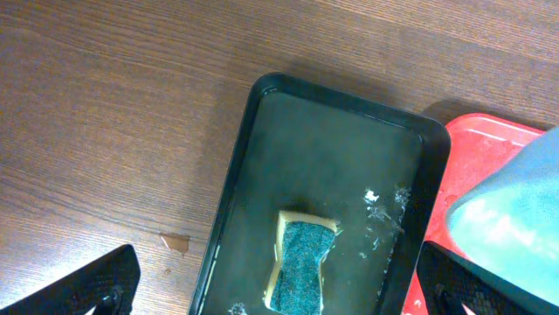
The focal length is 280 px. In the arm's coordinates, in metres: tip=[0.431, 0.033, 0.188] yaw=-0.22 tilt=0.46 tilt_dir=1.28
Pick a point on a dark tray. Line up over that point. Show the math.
Dark tray: at (328, 147)
Where the gripper would land: (273, 191)
Error right in the picture ≈ 0.056 m
Error up in the picture ≈ 0.045 m
Picture right, in the arm's axes = (cos(yaw), sin(yaw)) = (cos(-0.22), sin(-0.22)) = (0.976, -0.218)
Picture up, in the arm's axes = (-sin(yaw), cos(yaw)) = (0.218, 0.976)
Move = error right × picture right + error up × picture up = 0.056 × (0.976, -0.218) + 0.045 × (0.218, 0.976) = (0.064, 0.032) m
Goal = tip + move = (0.431, 0.033) + (0.064, 0.032) = (0.495, 0.065) m
Distance to move = √(0.064² + 0.032²) = 0.072 m
Lined up already (within 0.02 m)? 0.072 ≥ 0.02, so no
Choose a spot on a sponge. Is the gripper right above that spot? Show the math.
Sponge: at (307, 231)
Where the gripper would land: (273, 191)
Error right in the picture ≈ 0.033 m
Error up in the picture ≈ -0.034 m
Picture right, in the arm's axes = (cos(yaw), sin(yaw)) = (cos(-0.22), sin(-0.22)) = (0.976, -0.218)
Picture up, in the arm's axes = (-sin(yaw), cos(yaw)) = (0.218, 0.976)
Move = error right × picture right + error up × picture up = 0.033 × (0.976, -0.218) + (-0.034) × (0.218, 0.976) = (0.025, -0.040) m
Goal = tip + move = (0.431, 0.033) + (0.025, -0.040) = (0.456, -0.007) m
Distance to move = √(0.025² + (-0.040)²) = 0.047 m
Lined up (within 0.02 m)? 0.047 ≥ 0.02, so no
